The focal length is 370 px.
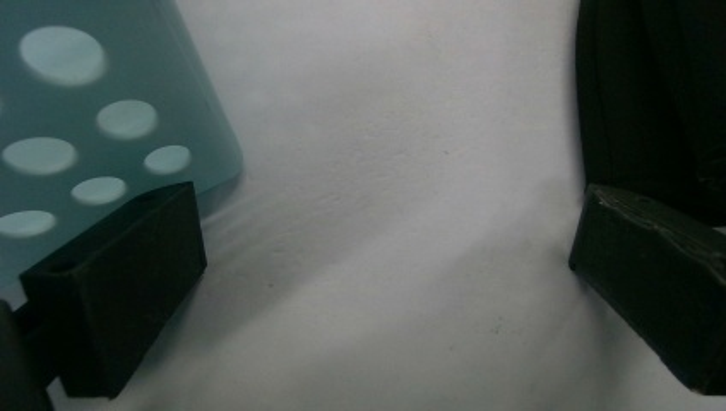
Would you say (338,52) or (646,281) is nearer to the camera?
(646,281)

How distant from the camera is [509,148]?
11.0 cm

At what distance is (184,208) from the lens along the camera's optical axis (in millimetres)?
78

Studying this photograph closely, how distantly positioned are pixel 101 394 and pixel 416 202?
0.255 feet

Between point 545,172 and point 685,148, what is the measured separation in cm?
3.4

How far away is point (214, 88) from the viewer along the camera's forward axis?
0.383 ft

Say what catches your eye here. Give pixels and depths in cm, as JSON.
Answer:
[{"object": "blue basket", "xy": [95, 129], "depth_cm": 6.7}]

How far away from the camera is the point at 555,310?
0.301 feet

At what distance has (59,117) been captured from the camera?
2.44 inches

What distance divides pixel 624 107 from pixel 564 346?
6.7cm

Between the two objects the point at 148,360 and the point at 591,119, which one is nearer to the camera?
the point at 148,360

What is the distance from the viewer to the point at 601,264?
7.6 cm

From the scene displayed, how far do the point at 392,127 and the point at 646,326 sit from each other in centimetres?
7.7

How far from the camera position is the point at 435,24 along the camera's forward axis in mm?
130

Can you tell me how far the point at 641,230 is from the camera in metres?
0.066

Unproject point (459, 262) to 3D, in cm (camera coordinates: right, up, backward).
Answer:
(2.5, -1.5, -9.6)

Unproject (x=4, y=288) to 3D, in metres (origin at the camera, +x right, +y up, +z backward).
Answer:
(-0.078, -0.018, -0.080)

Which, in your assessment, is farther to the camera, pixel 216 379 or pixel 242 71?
pixel 242 71
